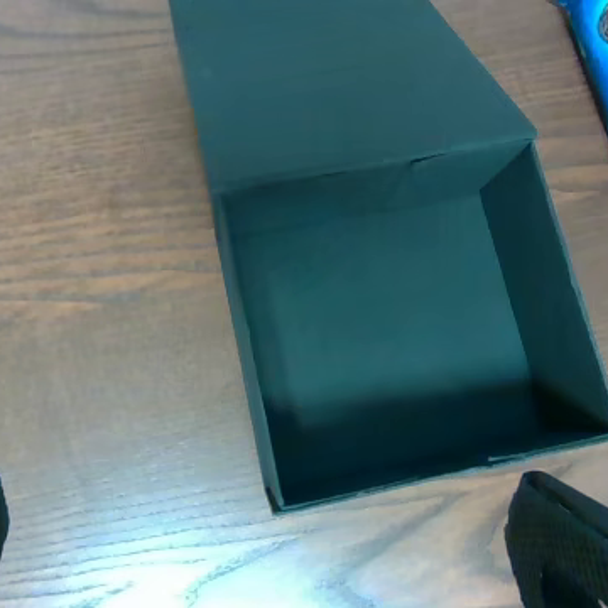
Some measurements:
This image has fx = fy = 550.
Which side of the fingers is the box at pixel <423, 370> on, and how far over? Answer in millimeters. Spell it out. Right: one hundred twenty millimetres
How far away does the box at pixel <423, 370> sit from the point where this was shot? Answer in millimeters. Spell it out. Three hundred eighty-three millimetres
